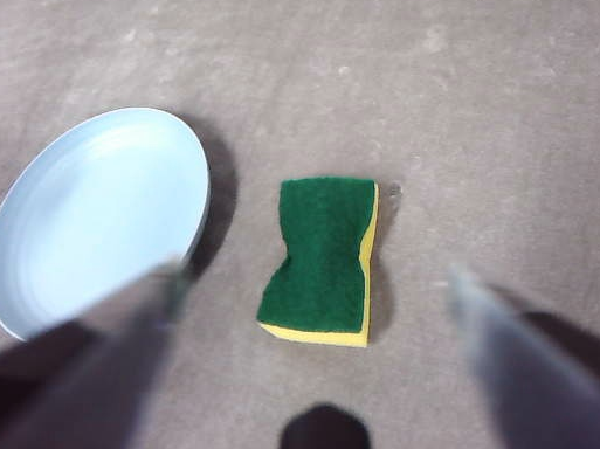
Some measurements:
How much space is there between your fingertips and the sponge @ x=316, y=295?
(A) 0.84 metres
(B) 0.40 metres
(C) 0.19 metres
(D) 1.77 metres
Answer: (C) 0.19 metres
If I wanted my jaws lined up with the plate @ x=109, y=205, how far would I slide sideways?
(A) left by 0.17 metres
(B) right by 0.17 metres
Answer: (A) left by 0.17 metres
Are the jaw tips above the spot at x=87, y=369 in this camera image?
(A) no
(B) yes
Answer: (B) yes
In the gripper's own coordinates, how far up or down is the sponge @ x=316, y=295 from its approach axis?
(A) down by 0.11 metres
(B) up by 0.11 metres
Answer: (A) down by 0.11 metres
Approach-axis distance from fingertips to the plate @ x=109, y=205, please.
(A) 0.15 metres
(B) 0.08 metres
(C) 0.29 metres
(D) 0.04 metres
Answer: (C) 0.29 metres
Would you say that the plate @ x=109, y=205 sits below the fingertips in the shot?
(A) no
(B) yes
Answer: (A) no
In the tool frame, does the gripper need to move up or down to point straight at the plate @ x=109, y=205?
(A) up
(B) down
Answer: (B) down
